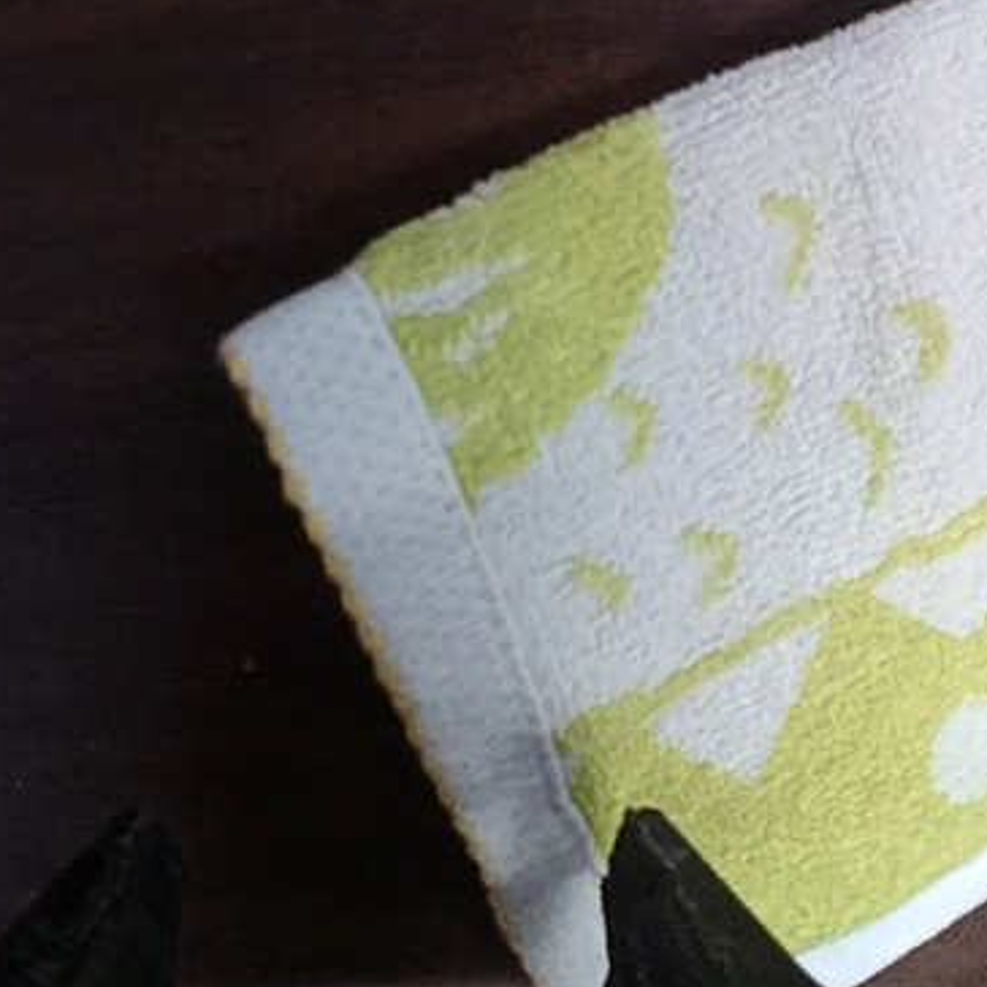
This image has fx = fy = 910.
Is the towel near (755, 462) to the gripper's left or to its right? From what I can see, right.
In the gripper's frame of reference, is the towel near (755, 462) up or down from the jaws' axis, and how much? Shift 1.5 inches up.
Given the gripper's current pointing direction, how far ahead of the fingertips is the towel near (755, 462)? Something like 0.9 inches.
